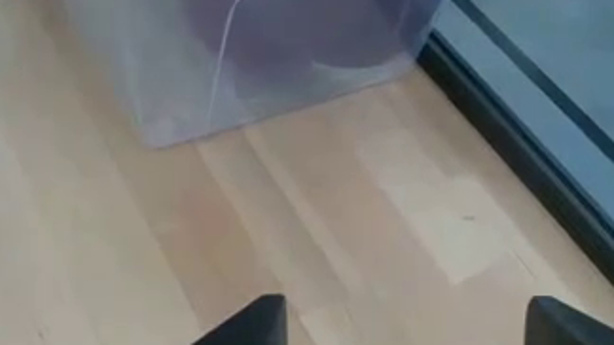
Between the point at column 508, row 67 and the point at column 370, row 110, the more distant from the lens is the point at column 508, row 67.
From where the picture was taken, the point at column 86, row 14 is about 38.0 centimetres away.
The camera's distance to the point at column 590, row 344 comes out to 8.1 centimetres.
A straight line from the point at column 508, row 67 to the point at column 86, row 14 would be 175.4 centimetres long.
